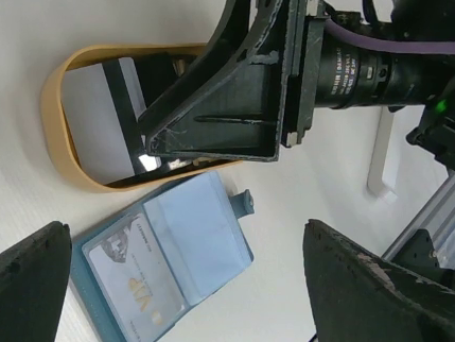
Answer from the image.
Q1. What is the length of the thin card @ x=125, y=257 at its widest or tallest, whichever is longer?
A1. I'd put the thin card @ x=125, y=257 at 9.3 centimeters.

